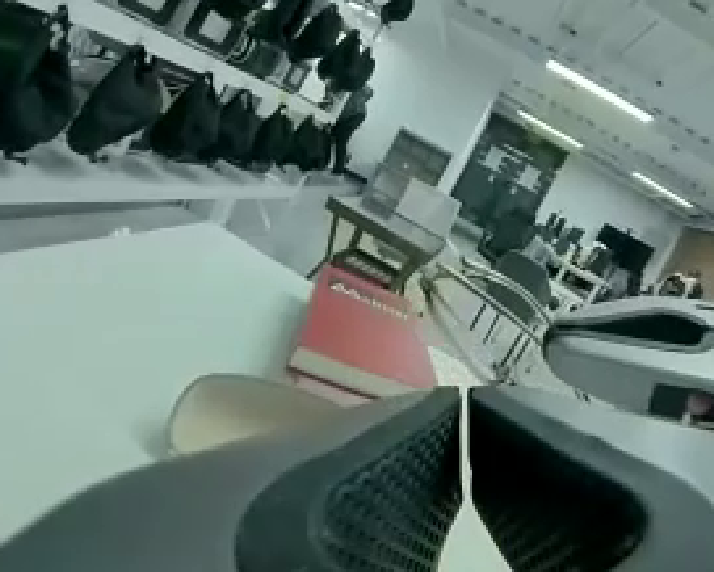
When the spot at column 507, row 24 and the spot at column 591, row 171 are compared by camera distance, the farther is the spot at column 591, row 171.
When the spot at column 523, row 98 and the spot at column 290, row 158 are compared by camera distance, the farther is the spot at column 523, row 98.
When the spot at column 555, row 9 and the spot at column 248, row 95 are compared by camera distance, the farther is the spot at column 555, row 9.
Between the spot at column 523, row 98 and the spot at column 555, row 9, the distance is 1.27 meters.
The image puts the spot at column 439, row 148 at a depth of 4.08 meters.
